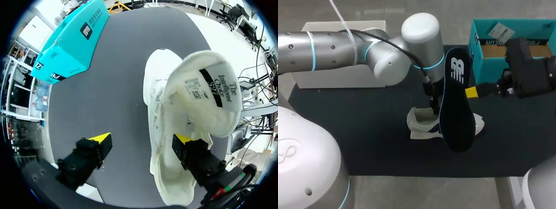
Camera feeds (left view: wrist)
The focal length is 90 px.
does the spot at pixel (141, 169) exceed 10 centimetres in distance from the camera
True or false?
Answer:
True.
